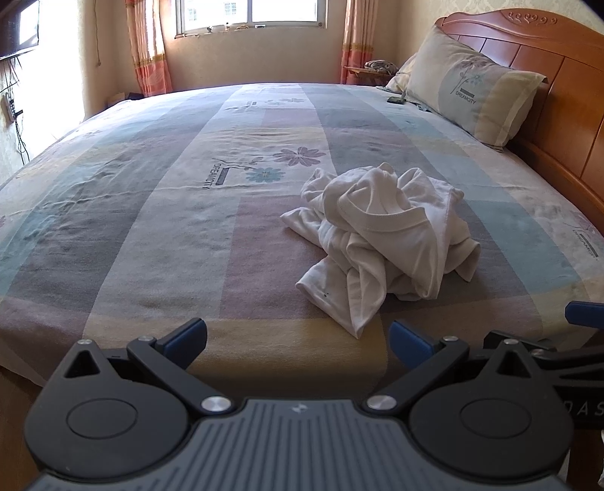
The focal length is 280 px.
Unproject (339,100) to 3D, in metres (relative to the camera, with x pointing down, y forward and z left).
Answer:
(-0.645, 1.043, -0.167)

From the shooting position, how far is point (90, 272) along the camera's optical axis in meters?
0.313

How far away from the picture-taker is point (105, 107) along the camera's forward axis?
189.1 cm

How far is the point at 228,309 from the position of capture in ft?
0.945

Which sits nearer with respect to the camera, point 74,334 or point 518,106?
point 74,334

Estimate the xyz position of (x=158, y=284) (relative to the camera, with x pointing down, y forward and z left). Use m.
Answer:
(0.035, 0.307, 0.169)

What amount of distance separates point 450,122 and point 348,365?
1077 millimetres

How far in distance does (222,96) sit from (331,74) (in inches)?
61.69

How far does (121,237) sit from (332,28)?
260.5 cm

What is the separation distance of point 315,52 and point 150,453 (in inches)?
108.63

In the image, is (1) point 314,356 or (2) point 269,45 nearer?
(1) point 314,356

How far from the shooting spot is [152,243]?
1.177 feet

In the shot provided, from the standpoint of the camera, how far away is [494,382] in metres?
0.058

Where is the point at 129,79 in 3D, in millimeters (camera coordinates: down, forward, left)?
(-1698, 1967, 1648)

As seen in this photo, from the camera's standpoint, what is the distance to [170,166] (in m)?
0.537

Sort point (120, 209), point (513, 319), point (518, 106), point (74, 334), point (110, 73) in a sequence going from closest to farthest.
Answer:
point (74, 334), point (513, 319), point (120, 209), point (518, 106), point (110, 73)

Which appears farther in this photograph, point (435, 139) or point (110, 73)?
point (110, 73)

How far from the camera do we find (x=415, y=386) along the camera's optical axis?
6.5 centimetres

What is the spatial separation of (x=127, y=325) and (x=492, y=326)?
1.379ft

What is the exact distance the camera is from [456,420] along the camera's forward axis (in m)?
0.049

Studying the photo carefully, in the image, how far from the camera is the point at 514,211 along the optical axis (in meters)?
0.449

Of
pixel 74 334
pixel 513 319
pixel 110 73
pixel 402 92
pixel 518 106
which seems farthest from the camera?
pixel 110 73

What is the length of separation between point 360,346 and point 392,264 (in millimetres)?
86
